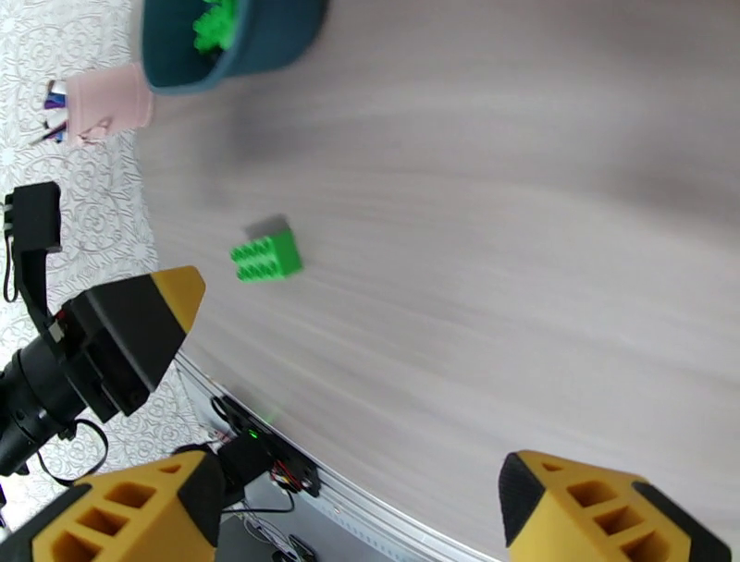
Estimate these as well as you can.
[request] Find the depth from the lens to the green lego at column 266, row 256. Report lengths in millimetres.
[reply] 272 mm
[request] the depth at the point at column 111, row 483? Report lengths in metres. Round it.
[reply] 0.06 m
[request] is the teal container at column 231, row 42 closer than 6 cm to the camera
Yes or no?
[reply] No
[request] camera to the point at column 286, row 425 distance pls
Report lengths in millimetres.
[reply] 410 mm
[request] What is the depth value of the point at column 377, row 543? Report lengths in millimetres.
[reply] 390 mm
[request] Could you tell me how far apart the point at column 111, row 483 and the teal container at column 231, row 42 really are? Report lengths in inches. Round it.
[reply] 7 in
